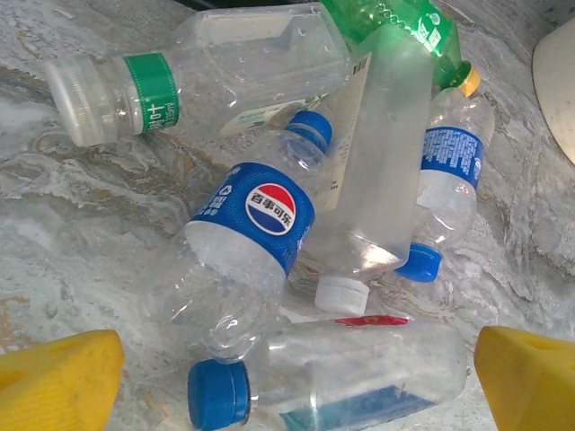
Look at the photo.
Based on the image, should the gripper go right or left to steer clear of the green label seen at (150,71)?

right

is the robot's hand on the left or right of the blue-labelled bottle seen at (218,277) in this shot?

right

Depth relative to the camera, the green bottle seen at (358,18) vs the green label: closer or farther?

farther

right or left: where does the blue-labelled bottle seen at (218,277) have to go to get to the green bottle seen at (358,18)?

right

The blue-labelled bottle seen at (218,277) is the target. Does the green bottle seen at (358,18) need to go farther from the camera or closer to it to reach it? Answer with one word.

closer

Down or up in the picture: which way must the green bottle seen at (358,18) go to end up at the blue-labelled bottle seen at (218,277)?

down

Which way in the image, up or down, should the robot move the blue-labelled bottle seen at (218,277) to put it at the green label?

up

